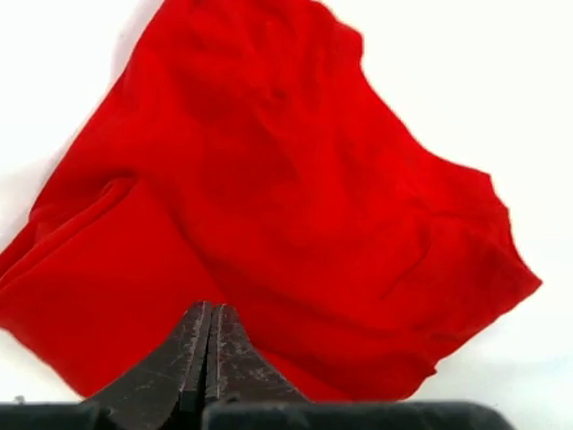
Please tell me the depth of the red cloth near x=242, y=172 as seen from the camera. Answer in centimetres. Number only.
25.3
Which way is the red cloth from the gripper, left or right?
right
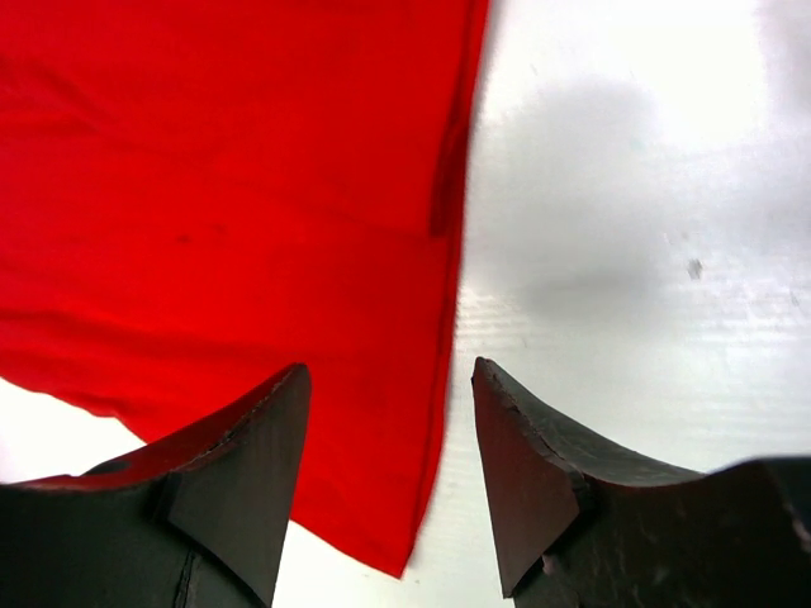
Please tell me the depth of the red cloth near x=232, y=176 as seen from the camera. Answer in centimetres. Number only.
20.8
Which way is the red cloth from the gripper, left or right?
left
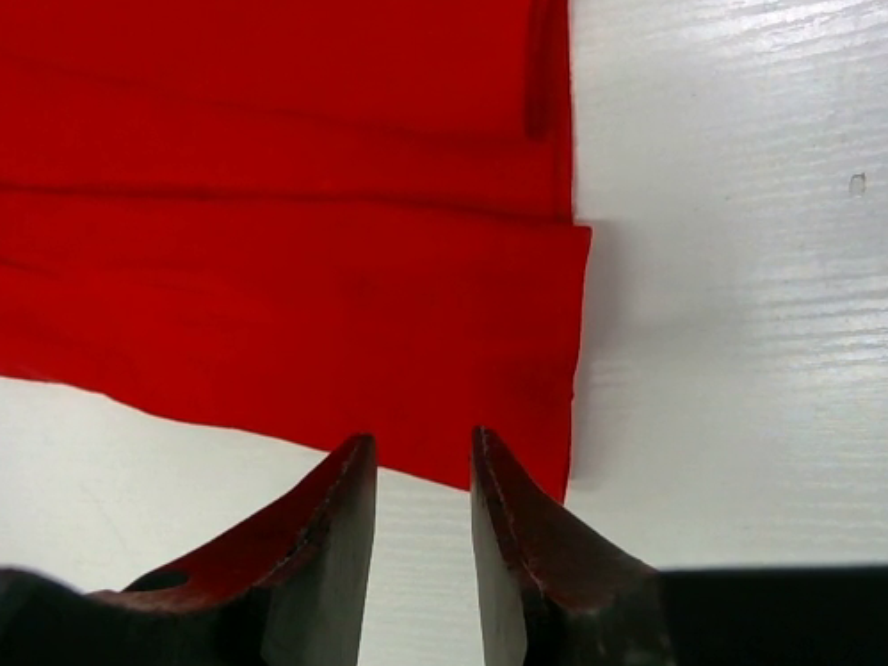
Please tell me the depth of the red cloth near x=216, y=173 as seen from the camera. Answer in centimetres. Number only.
20.6
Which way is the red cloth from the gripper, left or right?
left
